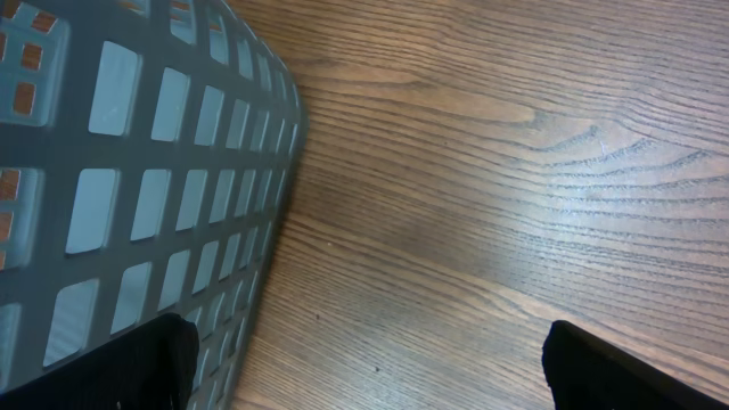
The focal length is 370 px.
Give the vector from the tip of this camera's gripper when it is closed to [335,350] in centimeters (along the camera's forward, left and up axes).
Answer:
(20.0, 2.3, -8.2)

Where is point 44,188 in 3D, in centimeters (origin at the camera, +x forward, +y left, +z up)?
(9.2, 8.0, 0.4)

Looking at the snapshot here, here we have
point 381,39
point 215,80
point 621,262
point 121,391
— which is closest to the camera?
point 121,391

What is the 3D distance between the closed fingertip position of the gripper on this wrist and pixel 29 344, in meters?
0.091

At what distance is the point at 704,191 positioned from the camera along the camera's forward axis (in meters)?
0.226

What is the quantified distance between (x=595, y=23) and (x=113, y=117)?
273 mm

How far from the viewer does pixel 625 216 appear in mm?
238

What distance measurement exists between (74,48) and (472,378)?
286mm

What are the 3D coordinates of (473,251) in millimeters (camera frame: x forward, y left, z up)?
(264, -77, -32)

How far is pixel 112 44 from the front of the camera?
0.098 m

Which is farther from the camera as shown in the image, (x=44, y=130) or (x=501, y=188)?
(x=501, y=188)

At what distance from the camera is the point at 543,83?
0.806ft

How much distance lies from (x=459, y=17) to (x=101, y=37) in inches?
8.97

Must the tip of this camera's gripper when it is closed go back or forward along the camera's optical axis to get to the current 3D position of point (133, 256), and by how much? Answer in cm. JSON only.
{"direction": "forward", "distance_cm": 3.3}

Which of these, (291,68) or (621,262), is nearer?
(621,262)

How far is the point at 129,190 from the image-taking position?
0.119 meters

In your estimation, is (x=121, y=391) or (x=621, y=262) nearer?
(x=121, y=391)

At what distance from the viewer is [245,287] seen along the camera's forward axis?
9.57 inches

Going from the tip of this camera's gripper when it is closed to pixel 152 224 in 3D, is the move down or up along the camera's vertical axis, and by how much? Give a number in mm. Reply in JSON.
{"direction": "up", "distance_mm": 27}

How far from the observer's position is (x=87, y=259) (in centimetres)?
11.0

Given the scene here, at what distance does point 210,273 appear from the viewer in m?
0.187

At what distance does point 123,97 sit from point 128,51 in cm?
1.3

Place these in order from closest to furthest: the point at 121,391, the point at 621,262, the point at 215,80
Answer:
the point at 121,391 → the point at 215,80 → the point at 621,262

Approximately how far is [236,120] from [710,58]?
0.277m

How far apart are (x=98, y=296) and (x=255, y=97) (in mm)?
109

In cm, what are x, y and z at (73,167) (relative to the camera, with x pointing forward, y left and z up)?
(9.7, 7.7, 1.0)

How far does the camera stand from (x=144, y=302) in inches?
5.60
